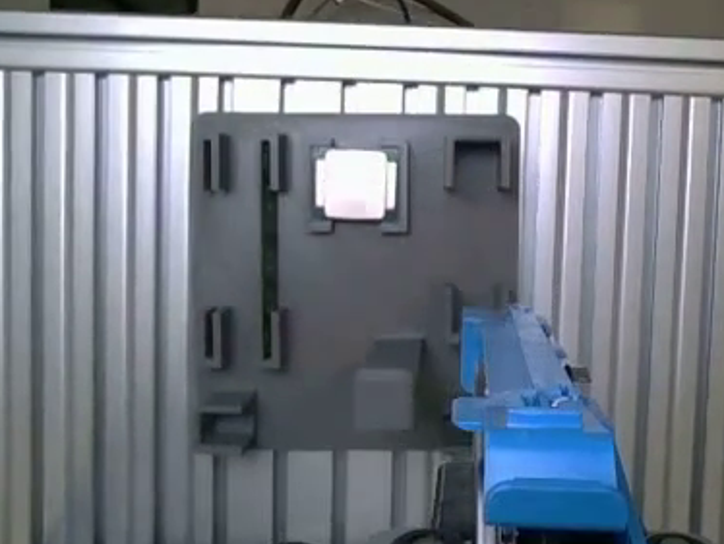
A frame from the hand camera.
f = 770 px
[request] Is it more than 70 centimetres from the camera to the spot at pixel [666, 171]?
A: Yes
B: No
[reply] B
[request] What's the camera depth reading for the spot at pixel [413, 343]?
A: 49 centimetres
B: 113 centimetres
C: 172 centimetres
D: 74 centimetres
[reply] A
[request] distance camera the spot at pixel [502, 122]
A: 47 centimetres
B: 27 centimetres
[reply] A
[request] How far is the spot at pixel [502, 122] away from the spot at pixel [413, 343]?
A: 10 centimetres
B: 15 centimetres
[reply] B
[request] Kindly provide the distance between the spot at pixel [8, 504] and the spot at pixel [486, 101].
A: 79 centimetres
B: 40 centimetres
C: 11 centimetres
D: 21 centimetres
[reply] B
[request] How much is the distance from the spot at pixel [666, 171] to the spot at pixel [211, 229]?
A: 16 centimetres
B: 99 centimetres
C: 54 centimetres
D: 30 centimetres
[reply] D
